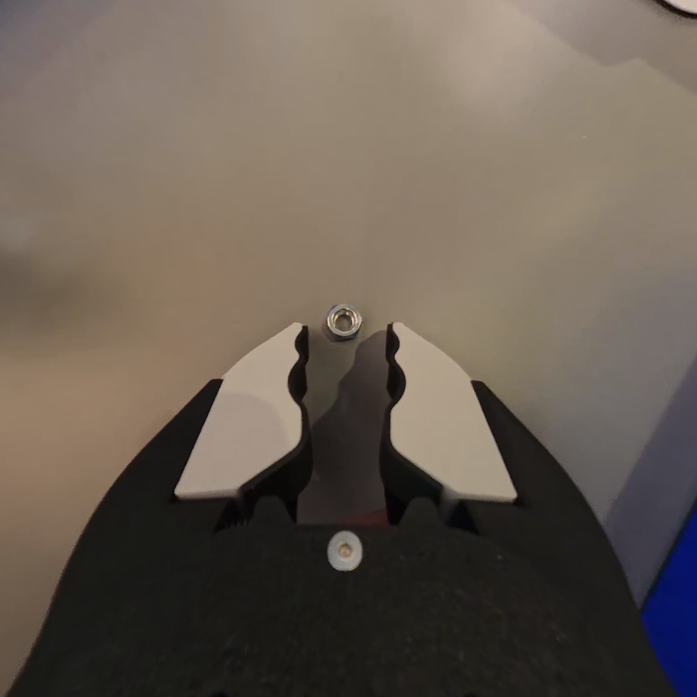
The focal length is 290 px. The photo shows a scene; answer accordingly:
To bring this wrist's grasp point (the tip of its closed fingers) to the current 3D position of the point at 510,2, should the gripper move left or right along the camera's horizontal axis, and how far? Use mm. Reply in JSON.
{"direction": "right", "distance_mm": 102}

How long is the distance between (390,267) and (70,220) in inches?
6.73

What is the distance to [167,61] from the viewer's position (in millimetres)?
169

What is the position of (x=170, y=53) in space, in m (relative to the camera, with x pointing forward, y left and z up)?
(0.170, 0.104, 0.172)

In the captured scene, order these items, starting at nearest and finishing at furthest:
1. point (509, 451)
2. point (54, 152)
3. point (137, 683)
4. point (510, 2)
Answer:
point (137, 683) → point (509, 451) → point (54, 152) → point (510, 2)

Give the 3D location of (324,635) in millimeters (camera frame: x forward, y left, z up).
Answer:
(41, 3, -40)

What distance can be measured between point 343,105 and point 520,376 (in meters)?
0.181

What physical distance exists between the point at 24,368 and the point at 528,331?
25.4 centimetres

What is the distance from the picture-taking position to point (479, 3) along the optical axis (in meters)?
0.182

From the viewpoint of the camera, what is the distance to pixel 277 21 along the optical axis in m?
0.176

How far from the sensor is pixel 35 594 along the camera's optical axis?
129 mm

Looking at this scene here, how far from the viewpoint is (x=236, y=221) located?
158 mm

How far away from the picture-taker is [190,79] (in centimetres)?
16.8

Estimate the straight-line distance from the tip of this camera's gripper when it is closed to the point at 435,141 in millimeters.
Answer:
123

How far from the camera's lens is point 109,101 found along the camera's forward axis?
0.165 meters

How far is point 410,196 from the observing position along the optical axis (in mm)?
163

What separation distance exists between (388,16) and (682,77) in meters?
0.184

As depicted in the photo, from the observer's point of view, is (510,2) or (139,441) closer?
(139,441)

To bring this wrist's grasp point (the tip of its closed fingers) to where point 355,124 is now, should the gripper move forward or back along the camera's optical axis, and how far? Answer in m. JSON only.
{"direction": "forward", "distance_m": 0.025}

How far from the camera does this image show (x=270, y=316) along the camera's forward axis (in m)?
0.151

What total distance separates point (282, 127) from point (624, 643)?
223 millimetres

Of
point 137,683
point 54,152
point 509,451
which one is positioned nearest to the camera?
point 137,683

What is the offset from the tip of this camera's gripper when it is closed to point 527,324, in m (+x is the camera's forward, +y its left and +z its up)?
(0.011, -0.095, 0.003)

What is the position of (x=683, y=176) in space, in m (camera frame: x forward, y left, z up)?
(0.170, -0.194, 0.100)

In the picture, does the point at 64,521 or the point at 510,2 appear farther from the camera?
the point at 510,2

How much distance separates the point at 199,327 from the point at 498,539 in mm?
148

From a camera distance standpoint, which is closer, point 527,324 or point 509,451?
point 509,451
